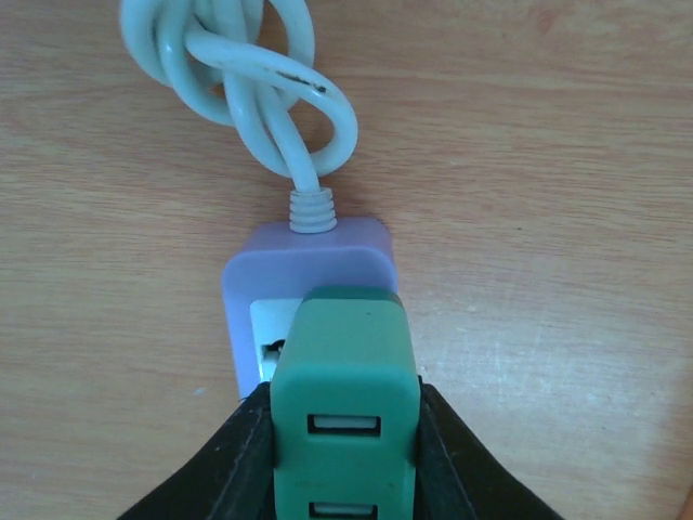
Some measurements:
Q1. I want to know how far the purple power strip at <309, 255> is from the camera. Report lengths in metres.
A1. 0.109 metres

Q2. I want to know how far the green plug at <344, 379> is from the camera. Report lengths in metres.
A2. 0.074 metres

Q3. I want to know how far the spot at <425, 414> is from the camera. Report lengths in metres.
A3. 0.078 metres

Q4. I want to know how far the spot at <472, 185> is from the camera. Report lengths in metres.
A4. 0.135 metres

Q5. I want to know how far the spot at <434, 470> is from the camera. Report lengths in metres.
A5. 0.070 metres

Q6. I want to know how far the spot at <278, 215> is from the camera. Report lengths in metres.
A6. 0.142 metres

